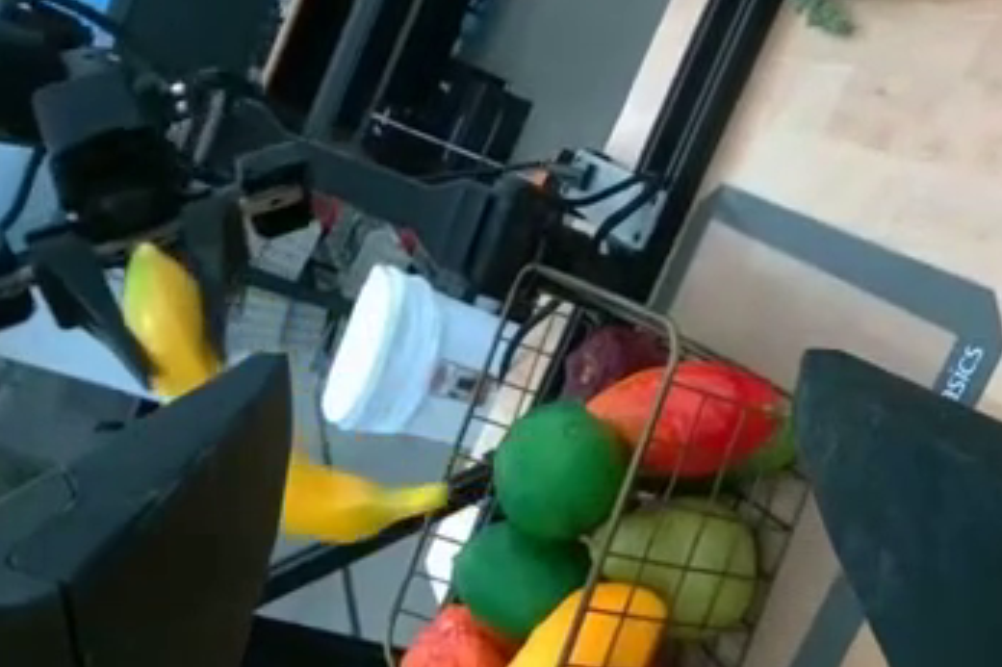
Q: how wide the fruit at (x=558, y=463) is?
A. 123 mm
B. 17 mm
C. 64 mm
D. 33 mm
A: C
